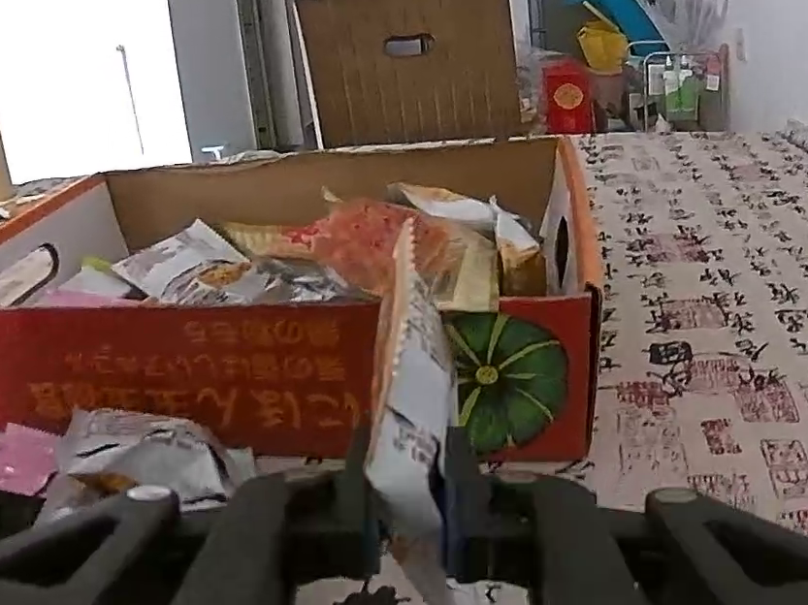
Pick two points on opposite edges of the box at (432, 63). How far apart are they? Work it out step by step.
Real span: about 36.8 cm
Endpoints: (310, 73), (514, 57)
Apparent span = sqrt((514 - 310)^2 + (73 - 57)^2) = 205 px
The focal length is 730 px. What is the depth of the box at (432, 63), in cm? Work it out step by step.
Depth = focal length * real span / apparent span = 730 * 36.8 / 205 = 131.0 cm
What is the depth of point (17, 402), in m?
0.288
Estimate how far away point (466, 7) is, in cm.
125.5
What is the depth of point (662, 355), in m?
0.319
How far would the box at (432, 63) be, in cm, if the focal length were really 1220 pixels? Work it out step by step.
Depth = focal length * real span / apparent span = 1220 * 36.8 / 205 = 219.0 cm
